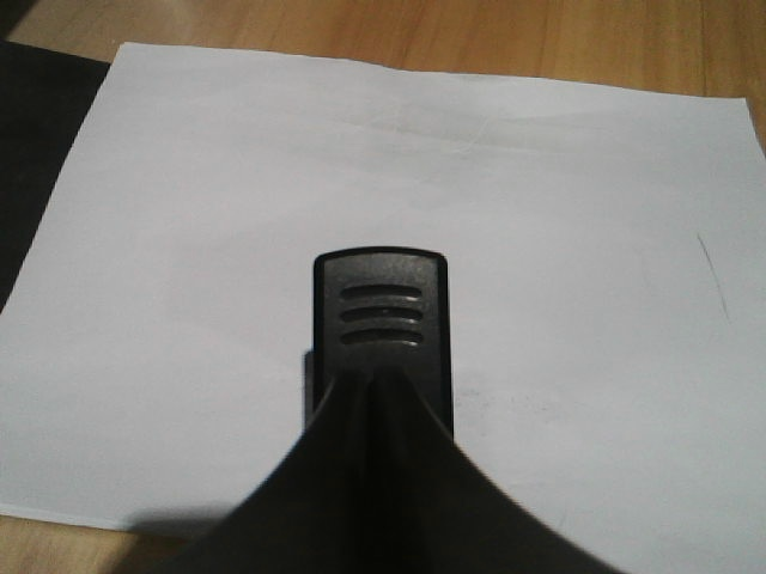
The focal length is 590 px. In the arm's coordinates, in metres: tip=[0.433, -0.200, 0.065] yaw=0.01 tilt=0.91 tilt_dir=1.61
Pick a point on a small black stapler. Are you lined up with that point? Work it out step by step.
Small black stapler: pixel (383, 329)
Going straight down, the gripper lands at: (375, 481)
Error right in the image ≈ 0.003 m
Error up in the image ≈ 0.017 m
Image right, in the arm's axes = (cos(yaw), sin(yaw)) = (cos(0.01), sin(0.01)) = (1.000, 0.010)
Image up, in the arm's axes = (-sin(yaw), cos(yaw)) = (-0.010, 1.000)
Move = error right × image right + error up × image up = 0.003 × (1.000, 0.010) + 0.017 × (-0.010, 1.000) = (0.003, 0.017) m
Target = tip + move = (0.433, -0.200) + (0.003, 0.017) = (0.436, -0.183) m
Length of the move = √(0.003² + 0.017²) = 0.017 m
Lined up (within 0.02 m)? 0.017 < 0.02, so yes
